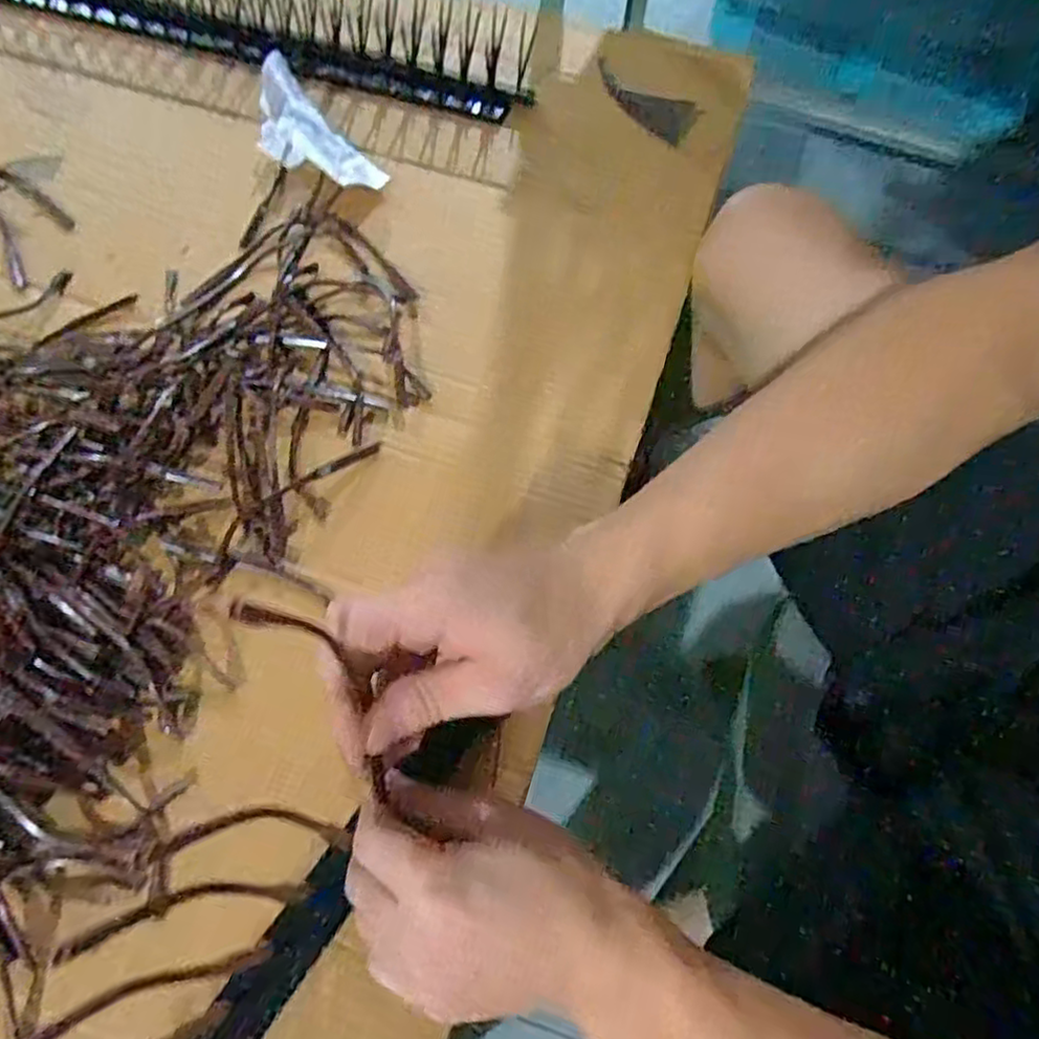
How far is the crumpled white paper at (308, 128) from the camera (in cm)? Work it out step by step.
Edge pixels: (265, 57), (382, 189)
Physical span ≈ 14.1 cm
Span in the image = √((382 − 265)² + (189 − 57)²) = 176 px
Focal length ≈ 710 px
Distance from the camera = focal length × physical span / span in the image = 710 × 14.1 / 176 = 56.9 cm
